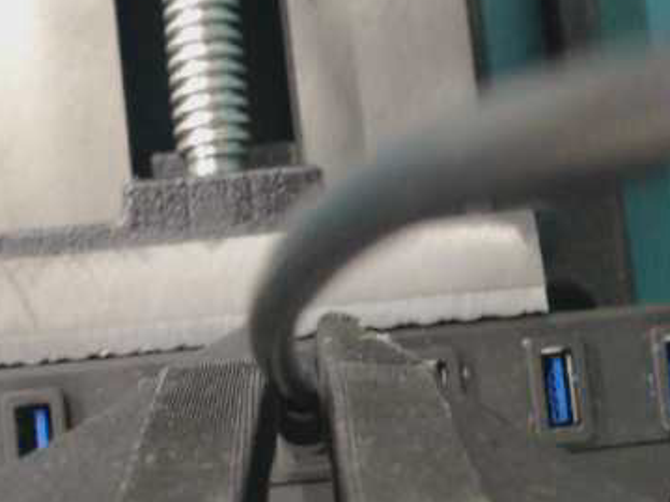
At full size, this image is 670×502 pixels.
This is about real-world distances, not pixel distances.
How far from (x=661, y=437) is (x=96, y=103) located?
112 mm

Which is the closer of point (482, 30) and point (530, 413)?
point (530, 413)

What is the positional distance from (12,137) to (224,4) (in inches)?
1.74

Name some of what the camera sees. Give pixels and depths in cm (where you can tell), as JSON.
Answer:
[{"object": "silver screw", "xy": [195, 10], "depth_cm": 20.5}, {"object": "USB plug", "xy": [303, 413]}]

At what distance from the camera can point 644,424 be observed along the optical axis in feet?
0.643

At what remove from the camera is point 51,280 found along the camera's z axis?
0.189 metres

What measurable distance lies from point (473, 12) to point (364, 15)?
0.87 inches

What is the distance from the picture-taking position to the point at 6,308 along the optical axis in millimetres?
188

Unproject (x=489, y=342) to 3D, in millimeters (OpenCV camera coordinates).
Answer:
(25, 15, 195)

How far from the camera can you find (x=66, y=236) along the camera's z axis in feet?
0.635

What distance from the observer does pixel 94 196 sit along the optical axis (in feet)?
0.697

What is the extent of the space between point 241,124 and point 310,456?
57 mm

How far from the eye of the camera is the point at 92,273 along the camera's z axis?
0.190m

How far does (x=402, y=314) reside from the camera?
19.5 centimetres

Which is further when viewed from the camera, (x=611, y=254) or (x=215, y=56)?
(x=611, y=254)

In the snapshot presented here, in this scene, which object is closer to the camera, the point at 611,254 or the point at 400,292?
the point at 400,292

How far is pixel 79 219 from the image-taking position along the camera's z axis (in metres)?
0.211

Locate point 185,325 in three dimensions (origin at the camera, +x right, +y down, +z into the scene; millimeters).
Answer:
(-24, 12, 190)
